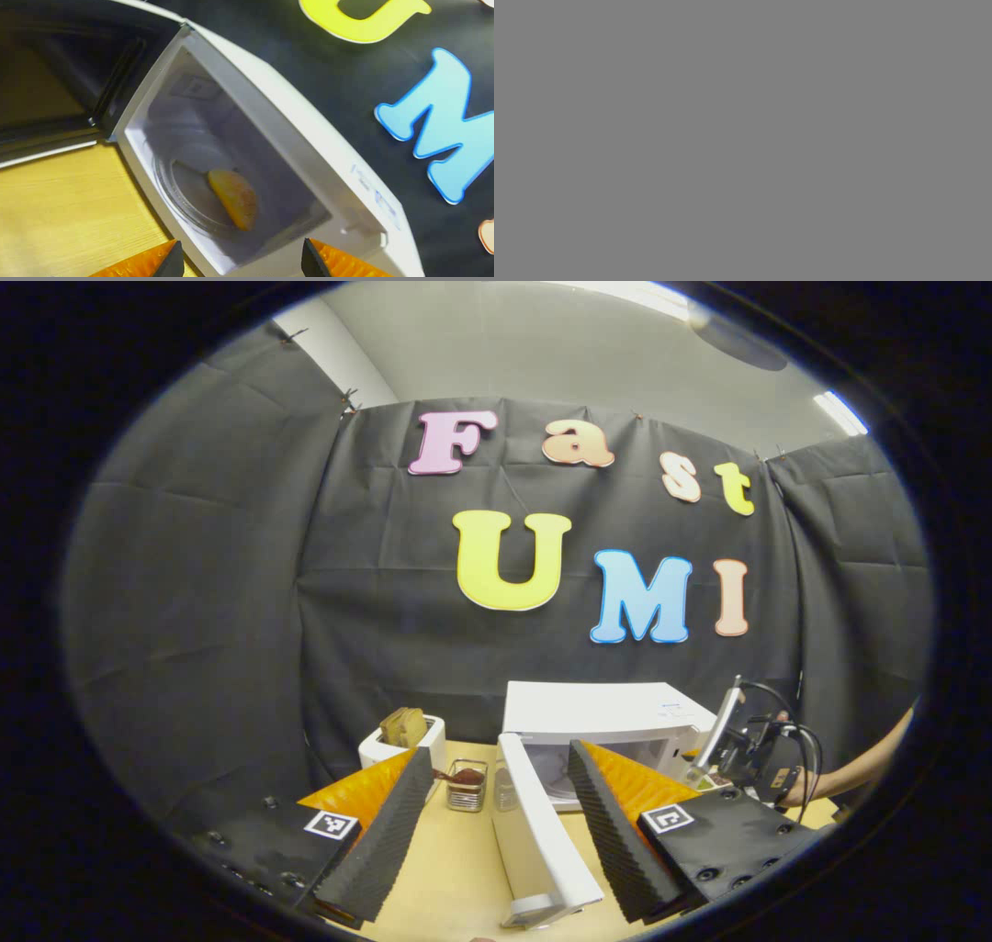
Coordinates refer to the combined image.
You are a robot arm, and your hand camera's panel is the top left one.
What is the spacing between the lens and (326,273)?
96 millimetres

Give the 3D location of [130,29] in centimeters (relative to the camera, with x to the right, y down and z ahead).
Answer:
(-12.6, -13.6, 21.4)

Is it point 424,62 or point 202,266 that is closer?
point 202,266

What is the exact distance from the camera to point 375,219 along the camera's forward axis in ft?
0.527

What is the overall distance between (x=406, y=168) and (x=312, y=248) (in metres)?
0.480

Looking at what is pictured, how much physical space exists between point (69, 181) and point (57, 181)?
0.019 metres

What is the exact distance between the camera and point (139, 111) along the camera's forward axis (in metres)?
0.333

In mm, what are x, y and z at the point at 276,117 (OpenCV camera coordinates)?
(26, -21, 213)

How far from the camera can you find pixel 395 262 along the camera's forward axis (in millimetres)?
133

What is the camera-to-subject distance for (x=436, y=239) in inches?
16.17

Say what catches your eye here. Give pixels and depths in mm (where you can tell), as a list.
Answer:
- microwave (319, 185): 189 mm
- food (234, 198): 334 mm
- glass turntable (195, 193)
- table (48, 223): 190 mm
- dark-framed door (11, 88)

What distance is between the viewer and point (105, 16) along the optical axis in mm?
173

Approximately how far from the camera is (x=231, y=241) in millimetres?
311

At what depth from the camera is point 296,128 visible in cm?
20.5

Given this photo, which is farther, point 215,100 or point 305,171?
point 215,100

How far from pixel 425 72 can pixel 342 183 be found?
492 millimetres

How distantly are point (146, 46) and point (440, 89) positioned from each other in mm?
610

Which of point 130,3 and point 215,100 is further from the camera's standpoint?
point 215,100
